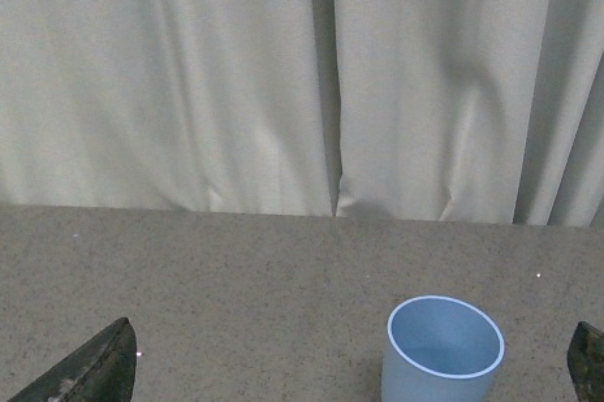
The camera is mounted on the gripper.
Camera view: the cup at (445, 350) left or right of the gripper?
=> right
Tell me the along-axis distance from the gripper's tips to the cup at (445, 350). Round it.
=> approx. 22 centimeters
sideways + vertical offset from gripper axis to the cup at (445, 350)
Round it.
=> right 10 centimeters / down 20 centimeters
